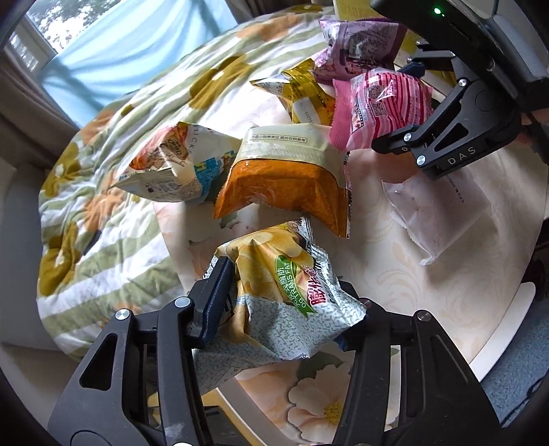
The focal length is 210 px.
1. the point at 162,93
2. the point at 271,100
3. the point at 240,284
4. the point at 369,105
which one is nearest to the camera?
the point at 240,284

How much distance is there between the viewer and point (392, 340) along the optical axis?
0.061 m

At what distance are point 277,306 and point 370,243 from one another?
111mm

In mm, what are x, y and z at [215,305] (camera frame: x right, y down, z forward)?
(-24, 39, 78)

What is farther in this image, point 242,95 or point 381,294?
point 242,95

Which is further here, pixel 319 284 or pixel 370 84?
pixel 370 84

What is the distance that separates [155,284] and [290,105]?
0.497m

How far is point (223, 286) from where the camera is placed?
90 mm

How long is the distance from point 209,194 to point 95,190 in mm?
820

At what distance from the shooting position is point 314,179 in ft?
0.461

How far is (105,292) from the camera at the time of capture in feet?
1.460

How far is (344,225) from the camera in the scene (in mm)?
149

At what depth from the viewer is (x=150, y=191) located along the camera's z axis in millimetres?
175

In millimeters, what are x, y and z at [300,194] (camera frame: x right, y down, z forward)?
(18, -11, 148)

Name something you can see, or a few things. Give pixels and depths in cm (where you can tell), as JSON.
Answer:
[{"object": "clear flat sachet", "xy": [442, 213]}, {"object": "floral desk", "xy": [394, 274], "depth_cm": 14.8}, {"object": "crumpled yellow-and-green chip bag", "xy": [274, 284], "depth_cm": 9.1}]

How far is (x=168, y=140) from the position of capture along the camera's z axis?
0.166m

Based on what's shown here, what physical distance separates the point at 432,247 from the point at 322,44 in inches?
31.50

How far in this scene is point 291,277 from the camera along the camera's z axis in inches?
3.50
